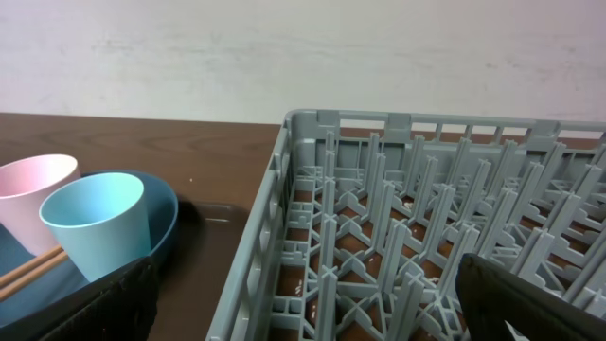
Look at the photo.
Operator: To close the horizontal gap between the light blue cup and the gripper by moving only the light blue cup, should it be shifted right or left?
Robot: right
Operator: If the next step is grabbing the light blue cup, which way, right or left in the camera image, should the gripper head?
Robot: left
